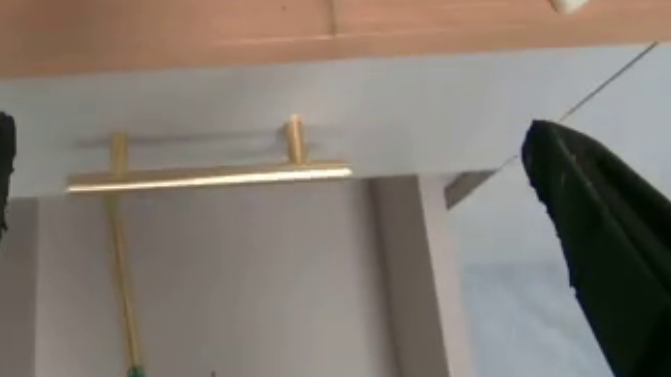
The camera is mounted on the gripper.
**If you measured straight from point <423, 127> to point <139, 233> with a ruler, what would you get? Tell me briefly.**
Between point <423, 127> and point <139, 233>, the distance is 0.326m.

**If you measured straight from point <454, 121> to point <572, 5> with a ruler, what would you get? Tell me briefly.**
Between point <454, 121> and point <572, 5>, the distance is 0.135m.

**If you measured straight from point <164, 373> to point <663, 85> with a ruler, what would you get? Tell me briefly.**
Between point <164, 373> and point <663, 85>, the distance is 0.440m.

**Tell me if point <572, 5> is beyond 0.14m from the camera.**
yes

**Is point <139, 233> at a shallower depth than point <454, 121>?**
no

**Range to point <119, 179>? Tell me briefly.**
Point <119, 179> has a depth from the camera of 0.352m.

